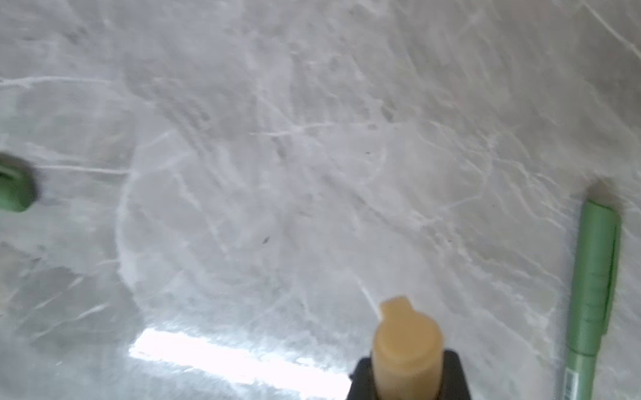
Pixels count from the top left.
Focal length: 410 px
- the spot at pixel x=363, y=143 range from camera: 17.6 cm
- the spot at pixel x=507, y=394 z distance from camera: 17.8 cm
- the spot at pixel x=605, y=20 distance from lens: 14.1 cm
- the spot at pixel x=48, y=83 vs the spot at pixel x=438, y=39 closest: the spot at pixel x=438, y=39
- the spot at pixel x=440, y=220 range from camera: 17.3 cm
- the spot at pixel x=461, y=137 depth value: 16.4 cm
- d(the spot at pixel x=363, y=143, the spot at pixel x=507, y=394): 12.1 cm
